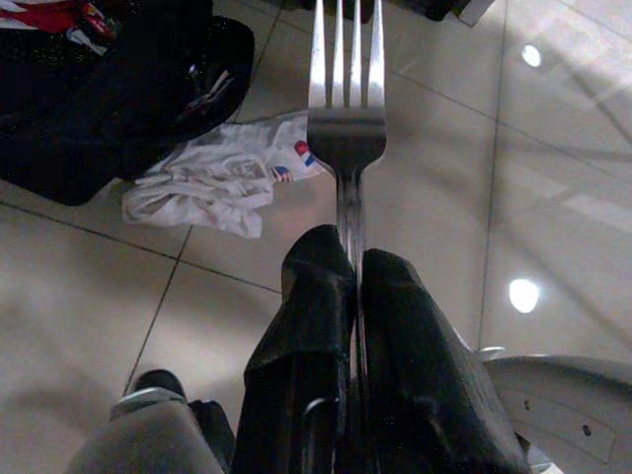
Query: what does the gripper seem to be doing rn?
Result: Holding up a fork
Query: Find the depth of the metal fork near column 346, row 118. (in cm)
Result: ~12.5 cm
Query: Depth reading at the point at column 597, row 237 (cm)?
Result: ~96.8 cm
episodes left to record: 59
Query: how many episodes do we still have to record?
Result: There are 59 episodes left to record.
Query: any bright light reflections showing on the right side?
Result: Yes, there are bright reflections on the right side.
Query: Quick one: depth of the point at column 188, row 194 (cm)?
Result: ~64.5 cm
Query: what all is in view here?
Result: A metal fork, black gripper fingers, a crumpled white cloth or bag, a dark fabric item with some red and white material, and a tiled floor.
